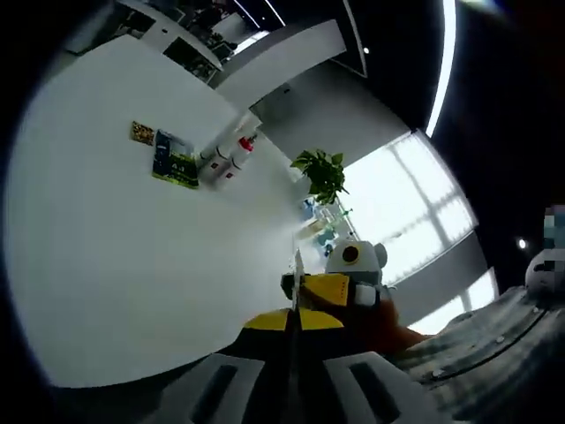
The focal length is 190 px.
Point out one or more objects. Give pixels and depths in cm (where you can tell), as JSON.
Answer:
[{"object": "smaller yellowish packet", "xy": [141, 132]}, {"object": "bright window", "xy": [406, 212]}, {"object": "green-and-black packet", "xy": [174, 162], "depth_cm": 32.3}, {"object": "white desk", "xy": [115, 266]}, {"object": "skincare bottles", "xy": [225, 157], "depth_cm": 37.0}, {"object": "potted plant", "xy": [321, 174], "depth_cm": 111.0}]

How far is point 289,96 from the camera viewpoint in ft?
9.685

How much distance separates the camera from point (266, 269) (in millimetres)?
449

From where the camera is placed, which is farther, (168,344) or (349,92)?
(349,92)

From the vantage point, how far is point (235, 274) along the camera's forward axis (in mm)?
345

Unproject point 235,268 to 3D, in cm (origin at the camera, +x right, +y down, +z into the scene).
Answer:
(-11.0, 9.0, 35.2)

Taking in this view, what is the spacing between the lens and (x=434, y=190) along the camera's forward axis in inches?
78.70

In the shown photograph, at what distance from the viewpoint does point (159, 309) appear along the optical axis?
17.4cm

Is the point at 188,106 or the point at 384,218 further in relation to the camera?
the point at 384,218

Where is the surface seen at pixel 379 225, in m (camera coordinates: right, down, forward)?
(1.171, 0.030, 2.283)

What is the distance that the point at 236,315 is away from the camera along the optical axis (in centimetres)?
28.6

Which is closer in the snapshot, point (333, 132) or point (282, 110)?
point (333, 132)

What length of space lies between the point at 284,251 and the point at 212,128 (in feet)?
1.642

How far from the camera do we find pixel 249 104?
2.472m

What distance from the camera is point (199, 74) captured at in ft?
6.558

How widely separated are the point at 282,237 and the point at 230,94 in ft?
8.620

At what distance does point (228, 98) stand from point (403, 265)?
342.1 centimetres

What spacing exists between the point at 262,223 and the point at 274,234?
63 millimetres
